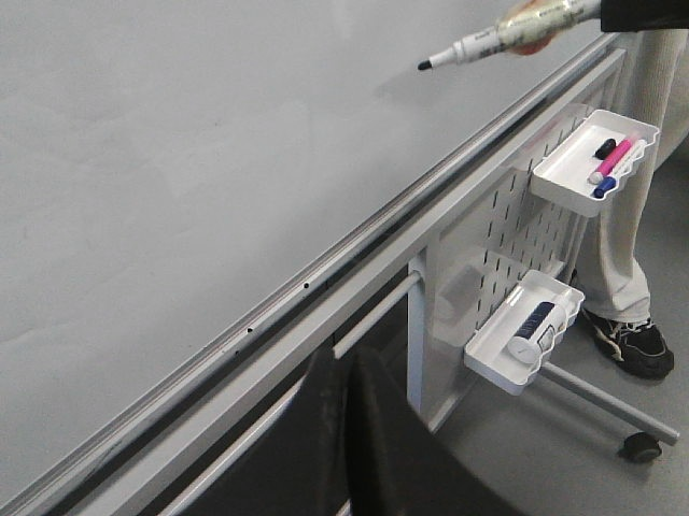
Question: Along the optical axis, what's the offset from pixel (498, 500) to pixel (642, 466)?
Answer: Estimated 96.9 cm.

Question: From where this photo was taken, how far away is pixel (14, 309)?
Answer: It's 20.0 cm away.

Question: What distance is there between pixel (487, 428) and pixel (462, 260)?
Answer: My estimate is 67.7 cm.

Question: i need the depth for pixel (303, 373)
Answer: About 37.9 cm.

Question: Guess how far pixel (652, 309) is from the lens.
Answer: Roughly 129.8 cm.

